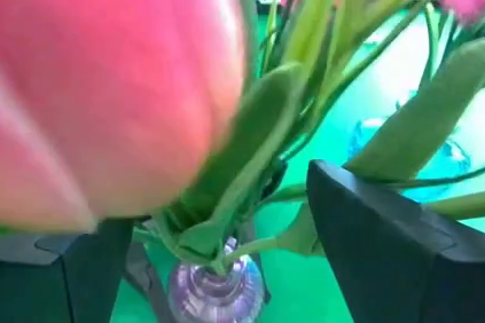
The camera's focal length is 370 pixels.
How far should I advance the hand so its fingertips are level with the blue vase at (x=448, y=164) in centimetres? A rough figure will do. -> 16cm
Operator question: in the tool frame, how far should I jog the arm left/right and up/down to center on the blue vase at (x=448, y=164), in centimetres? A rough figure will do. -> right by 18cm, down by 8cm
